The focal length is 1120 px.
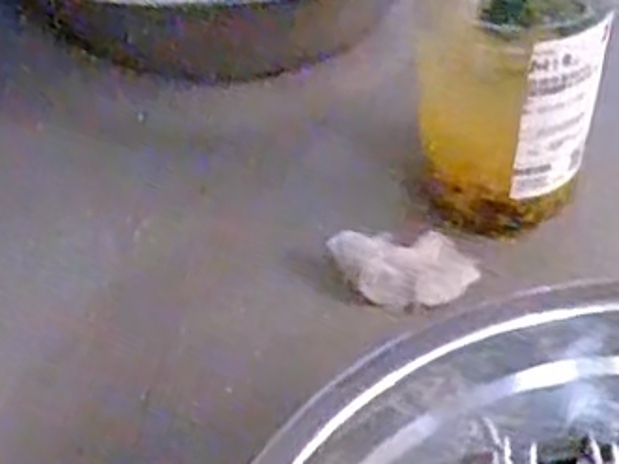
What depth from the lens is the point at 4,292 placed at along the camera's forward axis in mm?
565

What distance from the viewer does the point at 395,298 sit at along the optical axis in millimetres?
417

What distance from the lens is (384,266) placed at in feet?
1.363

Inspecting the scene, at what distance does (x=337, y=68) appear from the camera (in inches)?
21.04

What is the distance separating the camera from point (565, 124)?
0.404m

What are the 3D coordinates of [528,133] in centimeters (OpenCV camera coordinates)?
(7.9, -3.6, 40.0)

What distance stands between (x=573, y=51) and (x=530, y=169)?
0.051m

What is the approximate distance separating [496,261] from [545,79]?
0.263 feet

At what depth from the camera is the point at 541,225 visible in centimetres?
43.4

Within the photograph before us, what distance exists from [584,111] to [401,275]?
0.300 feet

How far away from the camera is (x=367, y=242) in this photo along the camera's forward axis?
417 millimetres

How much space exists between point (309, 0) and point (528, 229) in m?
0.164

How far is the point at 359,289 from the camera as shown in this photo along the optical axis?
1.353ft

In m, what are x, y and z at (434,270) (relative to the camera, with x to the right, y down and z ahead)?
(0.048, 0.015, 0.422)

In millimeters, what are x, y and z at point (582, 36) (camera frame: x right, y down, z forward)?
(94, -67, 377)

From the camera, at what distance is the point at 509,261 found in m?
0.427

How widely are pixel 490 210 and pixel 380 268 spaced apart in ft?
0.168
